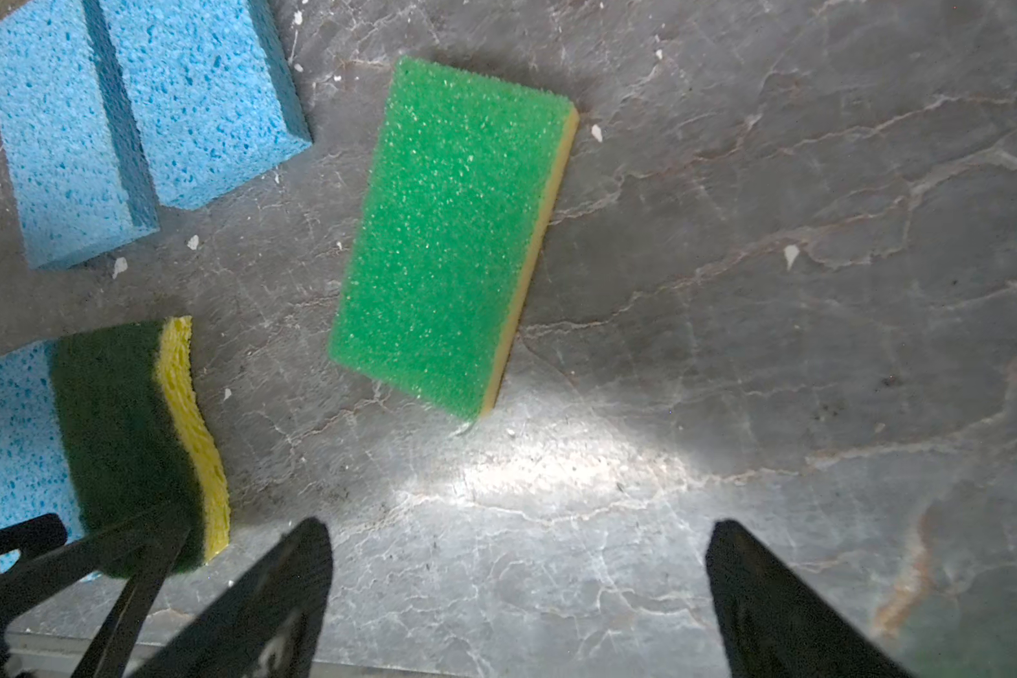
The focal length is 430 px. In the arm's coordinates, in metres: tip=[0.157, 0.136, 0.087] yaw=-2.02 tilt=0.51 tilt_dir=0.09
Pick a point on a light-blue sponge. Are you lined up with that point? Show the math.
Light-blue sponge: at (209, 85)
Going straight down, the gripper lands at: (572, 419)
Error right in the picture ≈ -0.156 m
Error up in the picture ≈ 0.130 m
Picture right, in the arm's axes = (cos(yaw), sin(yaw)) = (cos(-2.02), sin(-2.02)) = (-0.434, -0.901)
Picture up, in the arm's axes = (-sin(yaw), cos(yaw)) = (0.901, -0.434)
Move = error right · picture right + error up · picture up = -0.156 · (-0.434, -0.901) + 0.130 · (0.901, -0.434) = (0.185, 0.084) m
New position = tip + move = (0.157, 0.136) + (0.185, 0.084) = (0.342, 0.220) m
Length of the move = √(0.185² + 0.084²) = 0.203 m
Lined up (within 0.02 m)? 0.203 ≥ 0.02, so no
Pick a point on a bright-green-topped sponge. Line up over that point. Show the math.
Bright-green-topped sponge: at (472, 150)
Going straight down, the gripper lands at: (572, 419)
Error right in the picture ≈ -0.034 m
Error up in the picture ≈ 0.095 m
Picture right, in the arm's axes = (cos(yaw), sin(yaw)) = (cos(-2.02), sin(-2.02)) = (-0.434, -0.901)
Picture up, in the arm's axes = (-sin(yaw), cos(yaw)) = (0.901, -0.434)
Move = error right · picture right + error up · picture up = -0.034 · (-0.434, -0.901) + 0.095 · (0.901, -0.434) = (0.100, -0.011) m
New position = tip + move = (0.157, 0.136) + (0.100, -0.011) = (0.257, 0.125) m
Length of the move = √(0.100² + (-0.011)²) = 0.101 m
Lined up already (within 0.02 m)? 0.101 ≥ 0.02, so no
